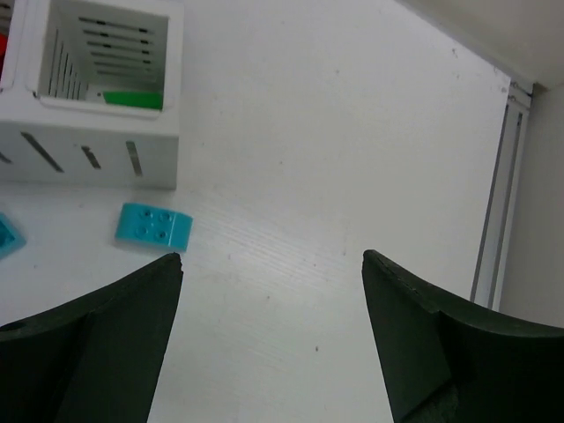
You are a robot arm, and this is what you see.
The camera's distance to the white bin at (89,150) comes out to 0.247m.
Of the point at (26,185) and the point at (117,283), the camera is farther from the point at (26,185).
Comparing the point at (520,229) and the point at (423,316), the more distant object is the point at (520,229).
